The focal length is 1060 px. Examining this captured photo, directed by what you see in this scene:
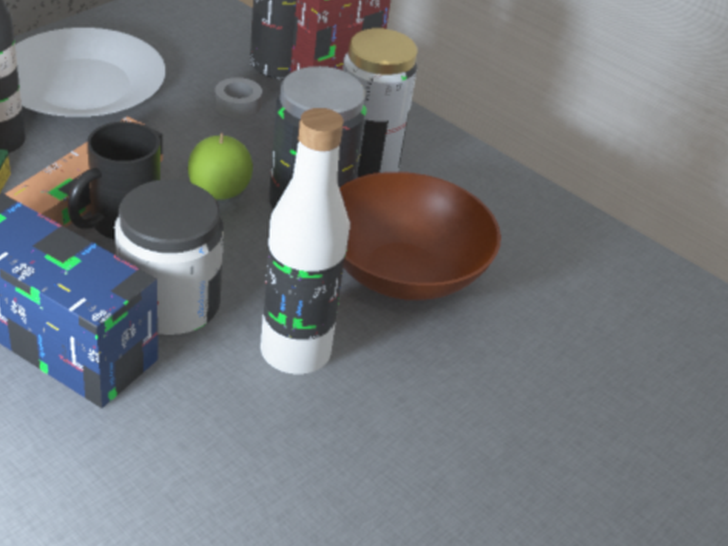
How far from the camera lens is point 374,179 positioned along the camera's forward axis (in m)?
1.016

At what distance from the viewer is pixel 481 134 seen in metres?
1.465

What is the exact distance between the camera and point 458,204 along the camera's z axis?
101.8 centimetres

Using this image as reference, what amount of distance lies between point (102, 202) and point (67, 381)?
195 mm

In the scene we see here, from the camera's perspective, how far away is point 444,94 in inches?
58.26

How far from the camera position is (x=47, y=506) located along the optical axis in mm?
752

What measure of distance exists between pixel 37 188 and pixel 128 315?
0.237 m

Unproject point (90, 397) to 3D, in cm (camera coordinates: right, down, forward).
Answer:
(-21.7, 9.8, 82.6)

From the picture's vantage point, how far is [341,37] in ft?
3.539

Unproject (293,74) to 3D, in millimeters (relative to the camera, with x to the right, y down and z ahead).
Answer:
(-64, -182, 979)

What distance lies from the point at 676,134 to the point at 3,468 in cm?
84.9

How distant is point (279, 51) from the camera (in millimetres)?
1192

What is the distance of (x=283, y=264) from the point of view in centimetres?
81.0

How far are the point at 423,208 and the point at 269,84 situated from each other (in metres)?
0.288

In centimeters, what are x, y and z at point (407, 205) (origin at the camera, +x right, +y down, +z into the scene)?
(4.1, -6.4, 103.2)

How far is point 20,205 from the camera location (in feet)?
2.813
